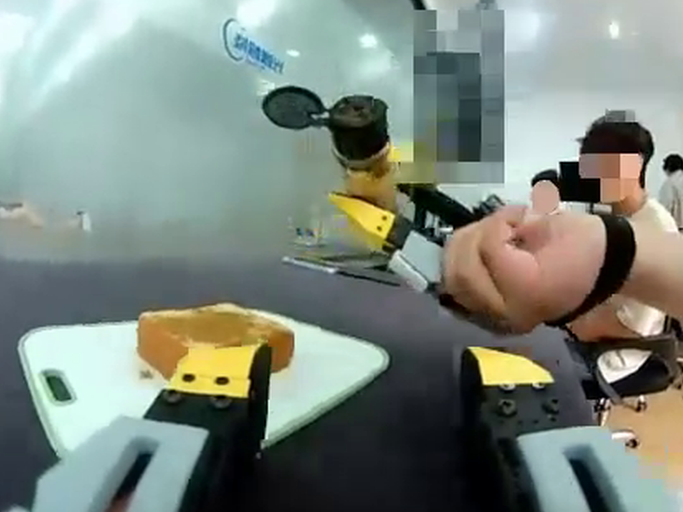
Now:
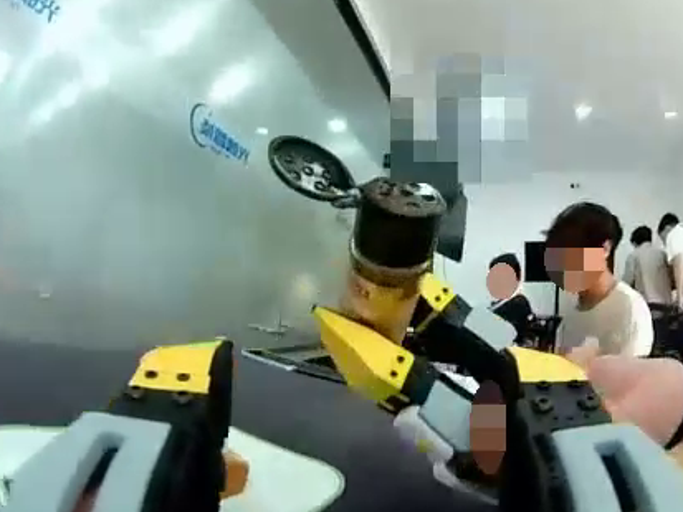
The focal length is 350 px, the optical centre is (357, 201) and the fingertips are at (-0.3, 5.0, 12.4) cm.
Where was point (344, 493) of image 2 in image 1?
[389, 366]
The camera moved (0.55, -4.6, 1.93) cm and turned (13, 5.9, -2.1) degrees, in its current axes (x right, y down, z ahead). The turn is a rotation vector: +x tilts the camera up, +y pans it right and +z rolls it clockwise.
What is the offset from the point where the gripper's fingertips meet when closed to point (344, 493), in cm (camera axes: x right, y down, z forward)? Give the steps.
In image 1: (389, 366)
Lens distortion: too large to triangulate
Depth ≈ 22.7 cm
Right of the camera ≈ -1.1 cm
Down from the camera ≈ 25.6 cm
Offset = (right, down, depth) - fingertips = (-1.1, 25.6, 22.7) - (-0.3, 5.0, 12.4) = (-0.8, 20.6, 10.3) cm
If I closed now, would that point be between the fingertips? no
